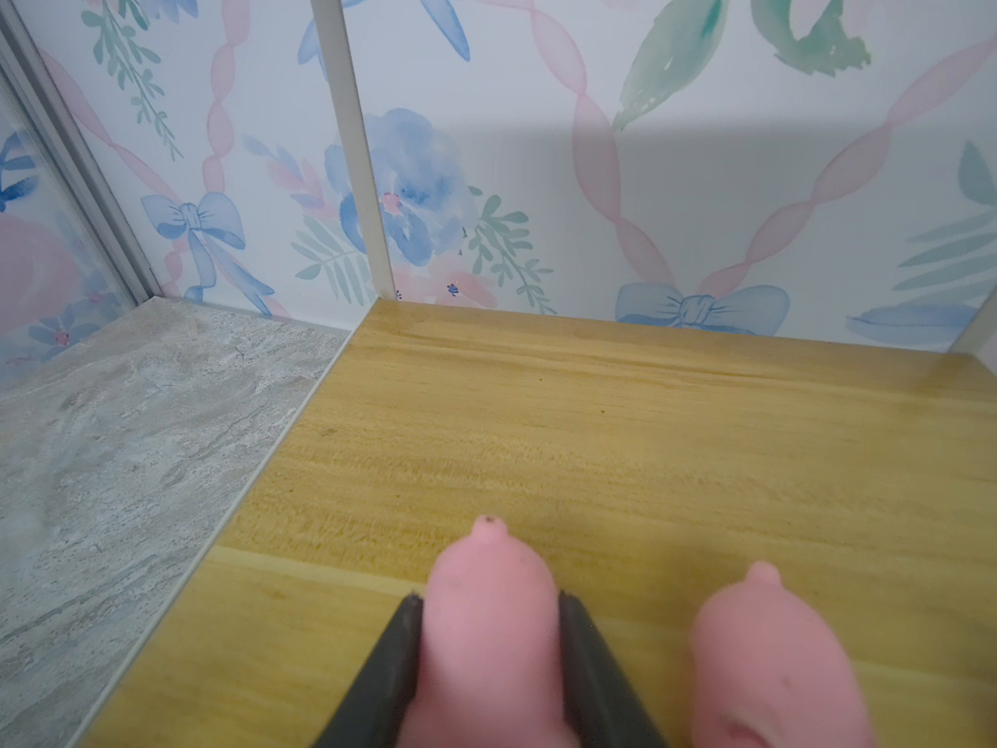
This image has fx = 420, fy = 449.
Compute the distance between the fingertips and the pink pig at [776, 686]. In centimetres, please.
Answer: 5.8
